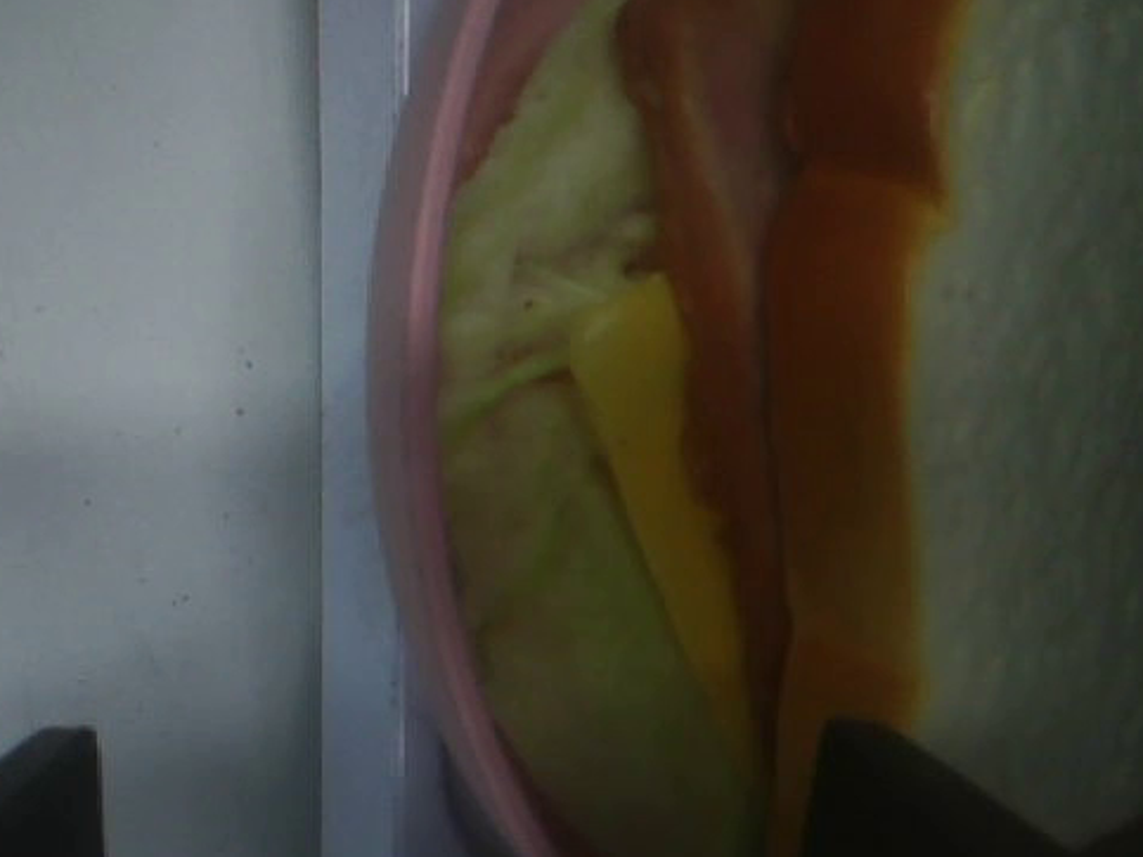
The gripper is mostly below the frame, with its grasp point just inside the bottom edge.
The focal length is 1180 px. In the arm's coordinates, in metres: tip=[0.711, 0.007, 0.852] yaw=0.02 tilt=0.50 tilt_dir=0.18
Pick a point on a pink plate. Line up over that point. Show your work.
Pink plate: pixel (507, 50)
Spot straight below the gripper: (170, 537)
Error right in the image ≈ 0.034 m
Error up in the image ≈ 0.076 m
Image right, in the arm's axes = (cos(yaw), sin(yaw)) = (cos(0.02), sin(0.02)) = (1.000, 0.020)
Image up, in the arm's axes = (-sin(yaw), cos(yaw)) = (-0.020, 1.000)
Move = error right * image right + error up * image up = 0.034 * (1.000, 0.020) + 0.076 * (-0.020, 1.000) = (0.032, 0.077) m
New position = tip + move = (0.711, 0.007) + (0.032, 0.077) = (0.743, 0.084) m
Length of the move = sqrt(0.032^2 + 0.077^2) = 0.083 m
Lined up before the move (within 0.02 m)? 0.083 >= 0.02, so no
